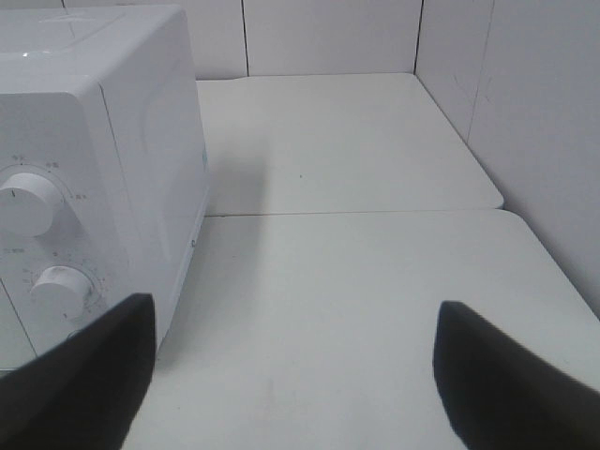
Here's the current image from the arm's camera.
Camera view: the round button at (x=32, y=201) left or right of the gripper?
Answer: Left
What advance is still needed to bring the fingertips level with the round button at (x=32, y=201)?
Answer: ~17.0 centimetres
